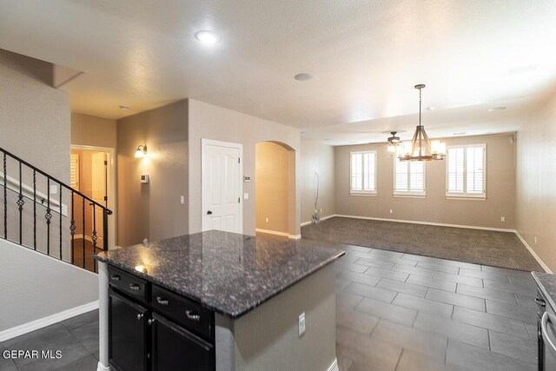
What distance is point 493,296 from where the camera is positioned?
138 inches

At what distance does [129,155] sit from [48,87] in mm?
1681

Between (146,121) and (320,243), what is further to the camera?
(320,243)

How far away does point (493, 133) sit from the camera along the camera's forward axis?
752 centimetres

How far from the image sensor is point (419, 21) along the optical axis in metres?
2.10

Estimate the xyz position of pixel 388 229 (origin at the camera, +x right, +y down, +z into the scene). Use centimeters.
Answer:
(323, 129, 794)

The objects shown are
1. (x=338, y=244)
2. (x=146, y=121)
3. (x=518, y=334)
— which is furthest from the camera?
(x=338, y=244)

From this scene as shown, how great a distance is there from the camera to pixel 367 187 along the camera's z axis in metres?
9.94

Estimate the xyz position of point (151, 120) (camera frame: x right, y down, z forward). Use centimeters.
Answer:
(-220, -113, 474)

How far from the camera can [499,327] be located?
2783 millimetres

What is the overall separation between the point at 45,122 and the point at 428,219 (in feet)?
31.6

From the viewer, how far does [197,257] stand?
195cm

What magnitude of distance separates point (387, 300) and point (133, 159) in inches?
191

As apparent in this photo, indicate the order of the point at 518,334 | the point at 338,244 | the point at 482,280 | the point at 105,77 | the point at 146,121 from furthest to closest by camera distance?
the point at 338,244
the point at 146,121
the point at 482,280
the point at 105,77
the point at 518,334

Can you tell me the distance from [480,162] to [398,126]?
3.38 m

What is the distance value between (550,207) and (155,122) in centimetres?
629

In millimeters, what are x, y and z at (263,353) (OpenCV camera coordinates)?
(-73, 855, 1389)

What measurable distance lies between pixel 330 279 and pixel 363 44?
2050 mm

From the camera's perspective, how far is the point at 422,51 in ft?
8.57

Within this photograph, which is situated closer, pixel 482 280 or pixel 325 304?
pixel 325 304

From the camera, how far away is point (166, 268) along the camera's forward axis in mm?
1709

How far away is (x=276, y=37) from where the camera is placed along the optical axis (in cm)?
233

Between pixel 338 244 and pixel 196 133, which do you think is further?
pixel 338 244
